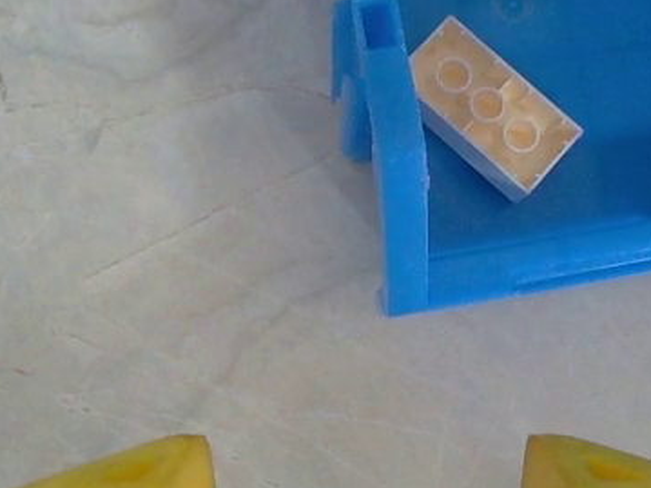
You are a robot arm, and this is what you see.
Imagine arms parked at each side of the frame. Which arm, left or right, would need to stretch less to reach the beige lego @ (483, 107)? right
Suppose the picture were reflected as in a mirror. Where would the beige lego @ (483, 107) sit relative to the gripper, right or left? left
